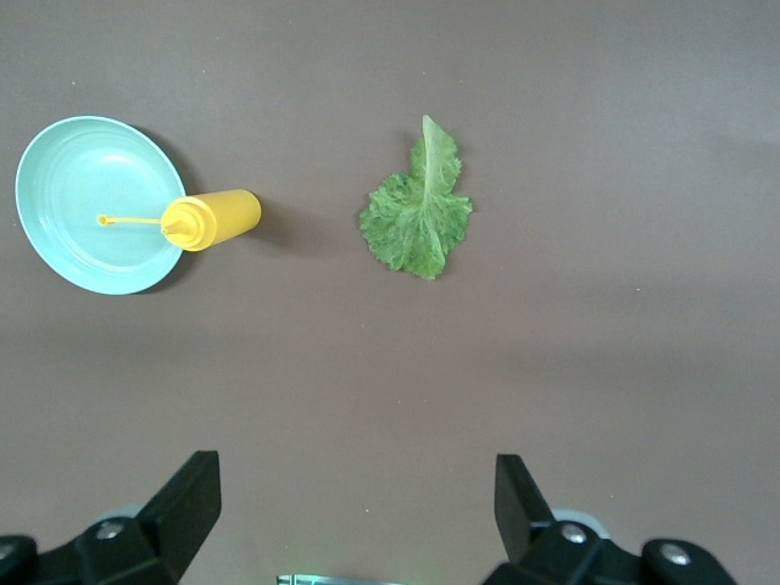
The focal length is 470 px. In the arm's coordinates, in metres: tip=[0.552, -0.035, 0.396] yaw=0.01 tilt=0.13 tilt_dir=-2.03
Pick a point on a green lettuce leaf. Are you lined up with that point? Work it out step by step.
Green lettuce leaf: pixel (412, 222)
Where the gripper would land: (399, 268)
Gap right in the picture ≈ 0.015 m
Gap up in the picture ≈ 0.054 m
Picture right, in the arm's axes = (cos(yaw), sin(yaw)) = (cos(0.01), sin(0.01)) = (1.000, 0.010)
Picture up, in the arm's axes = (-sin(yaw), cos(yaw)) = (-0.010, 1.000)
Move = gap right × picture right + gap up × picture up = 0.015 × (1.000, 0.010) + 0.054 × (-0.010, 1.000) = (0.014, 0.054) m
Goal = tip + move = (0.552, -0.035) + (0.014, 0.054) = (0.566, 0.019) m
Length of the move = √(0.014² + 0.054²) = 0.056 m
Lined up (within 0.02 m)? 0.056 ≥ 0.02, so no
